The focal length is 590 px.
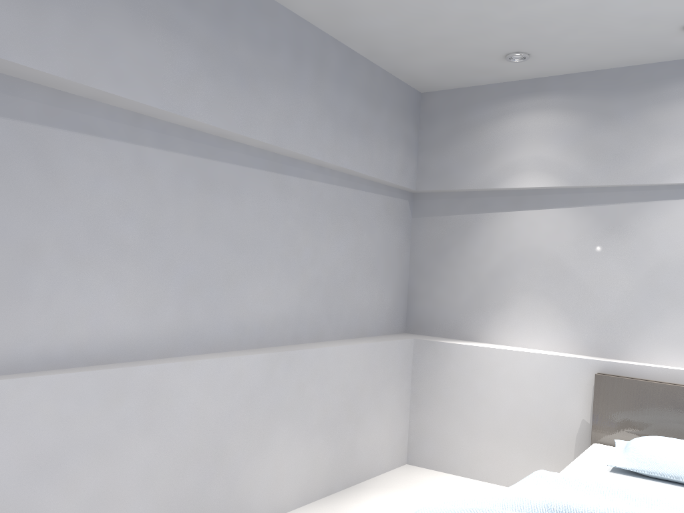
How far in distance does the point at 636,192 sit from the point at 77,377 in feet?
10.9

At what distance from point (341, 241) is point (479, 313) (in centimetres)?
119

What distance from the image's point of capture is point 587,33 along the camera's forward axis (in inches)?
129

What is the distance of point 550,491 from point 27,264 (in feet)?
7.64

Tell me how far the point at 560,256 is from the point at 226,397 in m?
2.39

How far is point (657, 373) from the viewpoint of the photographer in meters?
3.51

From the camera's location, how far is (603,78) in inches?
150

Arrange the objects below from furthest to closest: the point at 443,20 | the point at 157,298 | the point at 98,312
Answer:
1. the point at 443,20
2. the point at 157,298
3. the point at 98,312

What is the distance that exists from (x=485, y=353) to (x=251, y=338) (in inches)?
65.8

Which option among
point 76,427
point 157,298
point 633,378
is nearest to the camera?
point 76,427

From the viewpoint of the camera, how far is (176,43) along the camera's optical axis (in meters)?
2.58

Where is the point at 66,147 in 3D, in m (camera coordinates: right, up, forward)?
(-1.09, 0.43, 2.35)

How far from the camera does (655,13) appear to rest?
118 inches

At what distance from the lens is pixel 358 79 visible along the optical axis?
3791mm

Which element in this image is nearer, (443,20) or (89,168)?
(89,168)

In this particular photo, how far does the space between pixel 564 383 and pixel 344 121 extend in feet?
7.09

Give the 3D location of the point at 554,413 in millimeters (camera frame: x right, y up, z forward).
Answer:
(1354, -1004, 3782)

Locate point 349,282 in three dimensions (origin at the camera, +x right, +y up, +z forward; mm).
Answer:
(52, -177, 3984)

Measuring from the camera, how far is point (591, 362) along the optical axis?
12.1ft

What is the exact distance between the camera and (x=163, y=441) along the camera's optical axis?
264cm

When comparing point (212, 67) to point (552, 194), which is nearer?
point (212, 67)

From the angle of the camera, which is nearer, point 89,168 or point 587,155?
point 89,168

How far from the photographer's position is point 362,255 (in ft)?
13.4
